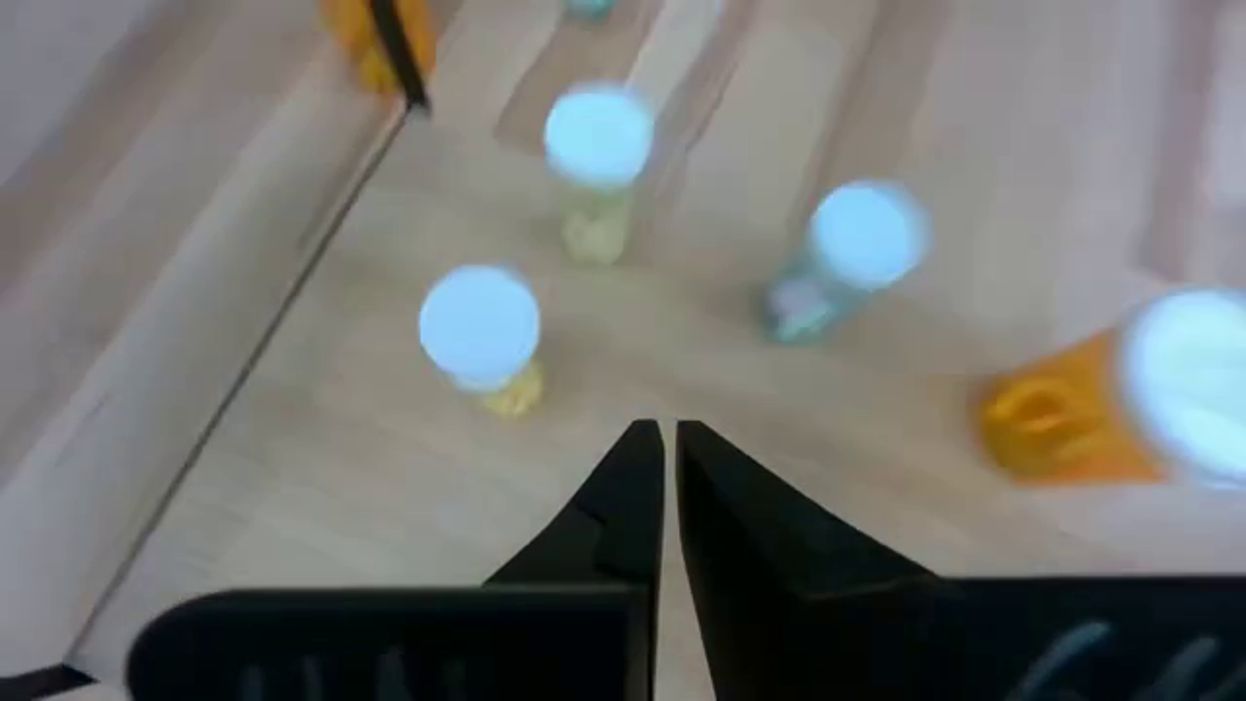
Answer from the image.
Operator: What's the minimum gripper opening that fits around the white cap located at (477, 312)?
A) 1.7 centimeters B) 2.8 centimeters C) 4.6 centimeters
Robot: B) 2.8 centimeters
Operator: The white cap located at (477, 312) — depth?
A) 36.3 centimeters B) 22.7 centimeters C) 14.2 centimeters D) 58.0 centimeters
Robot: C) 14.2 centimeters
